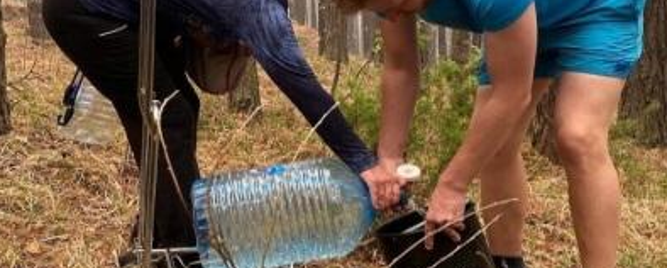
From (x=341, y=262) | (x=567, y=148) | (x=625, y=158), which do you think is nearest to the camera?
(x=567, y=148)

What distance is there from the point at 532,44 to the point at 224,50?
1239 millimetres

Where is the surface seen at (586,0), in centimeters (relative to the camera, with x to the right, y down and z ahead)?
(80, -42, 278)

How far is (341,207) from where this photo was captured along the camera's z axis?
3.19 m

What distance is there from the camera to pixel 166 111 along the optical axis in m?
3.03

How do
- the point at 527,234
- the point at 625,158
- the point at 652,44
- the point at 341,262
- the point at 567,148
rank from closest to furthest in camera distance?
the point at 567,148
the point at 341,262
the point at 527,234
the point at 625,158
the point at 652,44

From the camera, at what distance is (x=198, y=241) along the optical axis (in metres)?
3.05

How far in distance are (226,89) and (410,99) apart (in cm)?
76

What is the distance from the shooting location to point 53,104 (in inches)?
269

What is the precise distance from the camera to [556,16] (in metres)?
2.77

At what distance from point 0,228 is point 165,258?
38.1 inches

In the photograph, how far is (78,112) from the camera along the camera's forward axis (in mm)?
3990

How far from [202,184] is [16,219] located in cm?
130

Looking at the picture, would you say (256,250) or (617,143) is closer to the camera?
(256,250)

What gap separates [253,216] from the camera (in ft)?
10.6

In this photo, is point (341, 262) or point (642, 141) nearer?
point (341, 262)

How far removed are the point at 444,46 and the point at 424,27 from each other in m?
19.2

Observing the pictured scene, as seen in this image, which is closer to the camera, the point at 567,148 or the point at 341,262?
the point at 567,148

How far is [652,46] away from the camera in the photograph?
25.3ft

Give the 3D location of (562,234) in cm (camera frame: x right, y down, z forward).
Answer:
(113, 49, 433)

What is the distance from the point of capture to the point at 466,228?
293cm

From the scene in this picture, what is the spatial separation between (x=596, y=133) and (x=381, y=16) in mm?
777

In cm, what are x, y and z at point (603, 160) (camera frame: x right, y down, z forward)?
(86, 8, 281)
